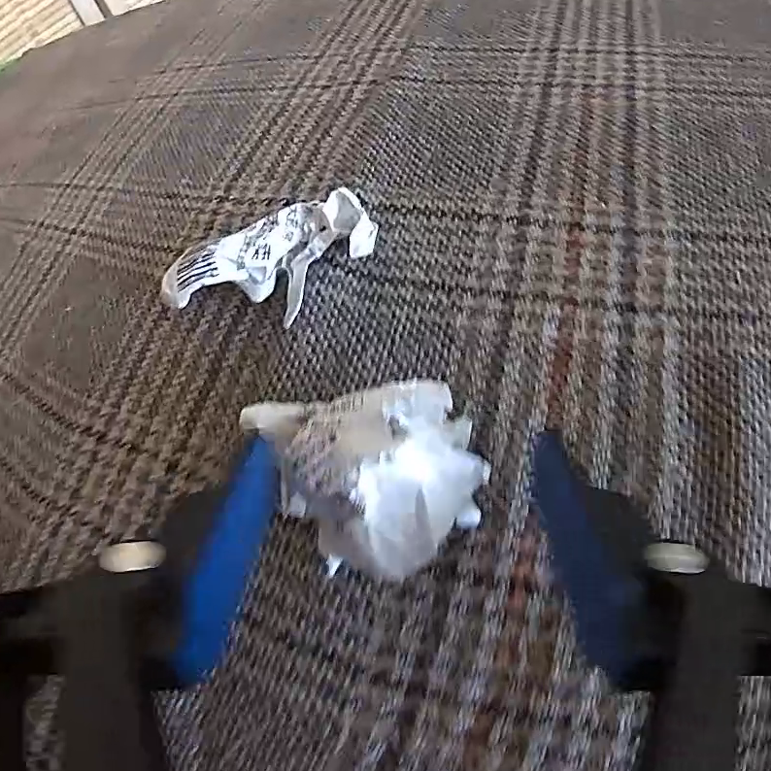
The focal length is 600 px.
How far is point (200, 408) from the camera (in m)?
0.170
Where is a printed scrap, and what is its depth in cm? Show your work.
Location: (268, 255)
Opposite edges: (251, 224), (296, 318)
Size in pixels = sqrt((296 - 251)^2 + (318 - 224)^2) = 104 px
Actual size ≈ 3.1 cm
Depth = focal length * actual size / size in pixels = 600 * 3.1 / 104 = 17.9 cm
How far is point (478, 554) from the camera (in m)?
0.125
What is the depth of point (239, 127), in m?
0.264
